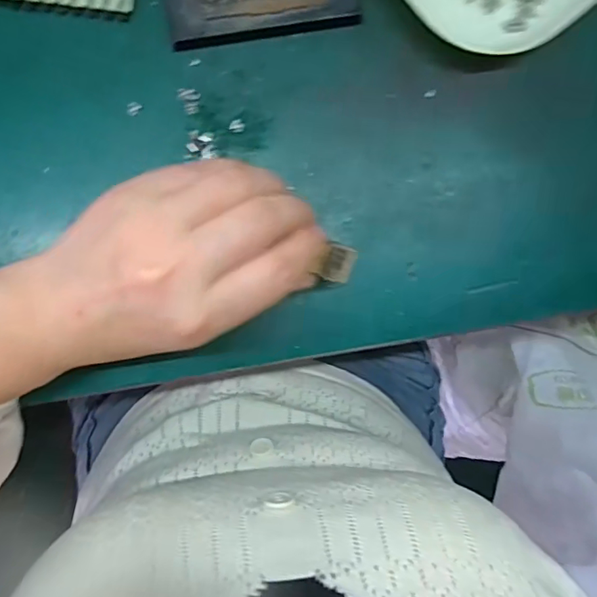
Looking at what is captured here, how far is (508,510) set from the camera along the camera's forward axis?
23.70 inches

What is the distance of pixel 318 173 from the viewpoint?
27.9 cm

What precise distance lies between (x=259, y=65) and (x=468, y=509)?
25.0 cm

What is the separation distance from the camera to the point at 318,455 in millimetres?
319

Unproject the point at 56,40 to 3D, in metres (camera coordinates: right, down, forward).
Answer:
(-0.129, -0.138, 0.257)

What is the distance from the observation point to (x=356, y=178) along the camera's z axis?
0.925 feet

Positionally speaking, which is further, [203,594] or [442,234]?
[442,234]

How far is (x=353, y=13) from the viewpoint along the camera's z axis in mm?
271

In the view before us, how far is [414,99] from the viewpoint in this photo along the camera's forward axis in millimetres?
283

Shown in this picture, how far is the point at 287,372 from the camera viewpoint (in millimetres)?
387

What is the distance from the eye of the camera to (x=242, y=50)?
10.56 inches

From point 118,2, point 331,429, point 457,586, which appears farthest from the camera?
point 331,429

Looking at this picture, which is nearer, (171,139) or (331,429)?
(171,139)

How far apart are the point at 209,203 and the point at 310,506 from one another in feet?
0.491

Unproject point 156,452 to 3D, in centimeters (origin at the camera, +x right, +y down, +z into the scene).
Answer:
(-9.5, 10.1, 33.8)

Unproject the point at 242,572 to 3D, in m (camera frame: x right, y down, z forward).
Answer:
(-0.024, 0.113, 0.216)

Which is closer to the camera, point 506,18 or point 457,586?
point 457,586

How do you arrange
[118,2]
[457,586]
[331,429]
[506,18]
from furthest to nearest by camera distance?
1. [331,429]
2. [506,18]
3. [118,2]
4. [457,586]

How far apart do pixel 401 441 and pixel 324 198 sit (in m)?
0.207

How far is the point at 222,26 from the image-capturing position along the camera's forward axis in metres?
0.256

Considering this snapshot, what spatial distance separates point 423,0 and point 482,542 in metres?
0.274

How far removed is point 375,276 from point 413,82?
11.0 cm

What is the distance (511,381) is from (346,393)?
0.386 meters
